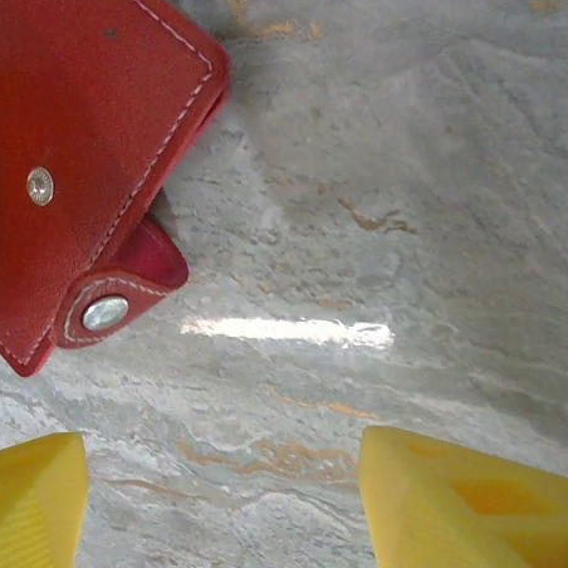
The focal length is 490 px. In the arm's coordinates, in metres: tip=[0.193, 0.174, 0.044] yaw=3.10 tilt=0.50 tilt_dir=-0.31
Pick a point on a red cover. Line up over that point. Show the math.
Red cover: at (92, 83)
Where the gripper would land: (286, 370)
Error right in the image ≈ -0.036 m
Error up in the image ≈ 0.068 m
Image right, in the arm's axes = (cos(yaw), sin(yaw)) = (cos(3.10), sin(3.10)) = (-0.999, 0.042)
Image up, in the arm's axes = (-sin(yaw), cos(yaw)) = (-0.042, -0.999)
Move = error right × image right + error up × image up = -0.036 × (-0.999, 0.042) + 0.068 × (-0.042, -0.999) = (0.033, -0.069) m
New position = tip + move = (0.193, 0.174) + (0.033, -0.069) = (0.226, 0.105) m
Distance to move = √(0.033² + (-0.069)²) = 0.076 m
Already lined up (within 0.02 m)? 0.076 ≥ 0.02, so no
